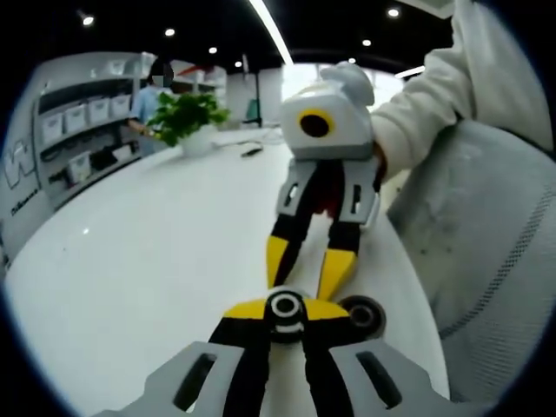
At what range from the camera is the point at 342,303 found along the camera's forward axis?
12.1 centimetres

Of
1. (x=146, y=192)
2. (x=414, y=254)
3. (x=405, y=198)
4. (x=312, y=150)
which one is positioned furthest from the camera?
(x=146, y=192)

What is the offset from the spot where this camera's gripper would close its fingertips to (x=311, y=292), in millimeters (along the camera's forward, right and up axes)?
(35, 22, -11)

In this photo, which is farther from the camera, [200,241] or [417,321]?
[200,241]

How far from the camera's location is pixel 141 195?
36.2 cm

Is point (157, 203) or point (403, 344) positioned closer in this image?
point (403, 344)

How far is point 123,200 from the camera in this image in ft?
1.15

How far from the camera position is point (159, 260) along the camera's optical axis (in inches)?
7.12

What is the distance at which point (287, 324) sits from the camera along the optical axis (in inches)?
4.23

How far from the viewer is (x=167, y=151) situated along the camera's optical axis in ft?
3.36

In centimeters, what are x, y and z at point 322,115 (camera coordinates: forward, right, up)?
(12.0, 2.9, 7.1)

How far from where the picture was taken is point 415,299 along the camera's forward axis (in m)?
0.13

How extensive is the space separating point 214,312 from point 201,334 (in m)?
0.02

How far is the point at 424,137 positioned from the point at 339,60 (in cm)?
529.7

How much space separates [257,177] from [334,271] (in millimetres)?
321

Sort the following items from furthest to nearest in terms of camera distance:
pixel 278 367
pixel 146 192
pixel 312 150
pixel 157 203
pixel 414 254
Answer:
pixel 146 192 > pixel 157 203 > pixel 414 254 > pixel 312 150 > pixel 278 367

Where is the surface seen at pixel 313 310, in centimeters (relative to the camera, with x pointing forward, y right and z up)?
(9.2, 1.7, -5.4)

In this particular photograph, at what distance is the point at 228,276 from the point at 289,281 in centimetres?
5.9

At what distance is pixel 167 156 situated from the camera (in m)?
0.82

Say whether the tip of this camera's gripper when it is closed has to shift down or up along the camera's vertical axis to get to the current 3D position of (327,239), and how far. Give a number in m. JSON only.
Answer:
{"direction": "up", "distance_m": 0.027}

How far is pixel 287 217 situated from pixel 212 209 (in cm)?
17.0

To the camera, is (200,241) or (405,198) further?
(405,198)

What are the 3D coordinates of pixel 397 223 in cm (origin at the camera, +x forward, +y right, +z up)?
(25.0, 18.0, -1.7)

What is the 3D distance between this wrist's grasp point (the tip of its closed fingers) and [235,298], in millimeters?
55

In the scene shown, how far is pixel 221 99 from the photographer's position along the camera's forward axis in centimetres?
371.4

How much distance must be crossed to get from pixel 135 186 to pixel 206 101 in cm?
43.6

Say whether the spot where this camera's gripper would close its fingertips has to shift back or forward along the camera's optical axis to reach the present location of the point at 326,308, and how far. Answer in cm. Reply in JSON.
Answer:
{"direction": "back", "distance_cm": 2.5}
